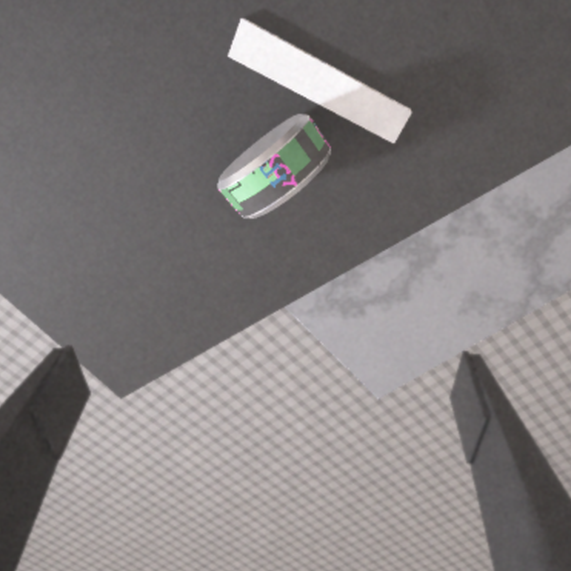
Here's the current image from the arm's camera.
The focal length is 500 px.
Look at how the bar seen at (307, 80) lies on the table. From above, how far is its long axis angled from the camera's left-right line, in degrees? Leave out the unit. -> 24
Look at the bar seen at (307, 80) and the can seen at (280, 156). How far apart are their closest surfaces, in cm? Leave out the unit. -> 1.5
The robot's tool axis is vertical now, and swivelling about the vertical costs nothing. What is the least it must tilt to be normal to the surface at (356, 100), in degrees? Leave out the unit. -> 0
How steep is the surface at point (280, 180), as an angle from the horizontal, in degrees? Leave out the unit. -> 13
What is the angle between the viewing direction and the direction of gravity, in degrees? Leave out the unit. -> 31
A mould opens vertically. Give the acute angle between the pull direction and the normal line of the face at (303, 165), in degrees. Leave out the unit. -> 40
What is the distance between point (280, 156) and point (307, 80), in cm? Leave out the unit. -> 8.1
